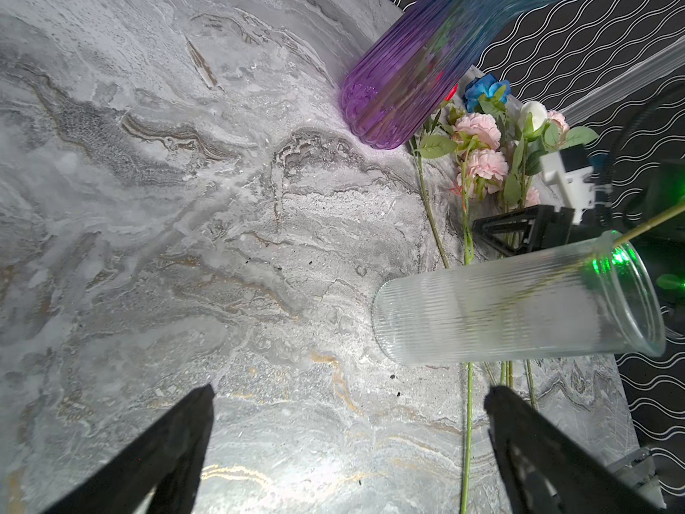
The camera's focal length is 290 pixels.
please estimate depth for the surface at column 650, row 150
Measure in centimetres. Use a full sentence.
From the lens, the surface at column 650, row 150 is about 60.5 cm away.
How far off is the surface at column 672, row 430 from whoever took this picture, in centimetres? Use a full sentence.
The camera sees the surface at column 672, row 430 at a depth of 54.1 cm.
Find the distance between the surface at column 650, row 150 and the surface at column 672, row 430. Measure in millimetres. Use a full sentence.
The distance separating the surface at column 650, row 150 and the surface at column 672, row 430 is roughly 535 mm.
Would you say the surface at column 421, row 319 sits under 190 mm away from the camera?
No.
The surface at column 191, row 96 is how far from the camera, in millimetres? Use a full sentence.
Measured from the camera, the surface at column 191, row 96 is 257 mm away.
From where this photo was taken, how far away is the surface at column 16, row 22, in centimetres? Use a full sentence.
The surface at column 16, row 22 appears at a camera distance of 20.3 cm.
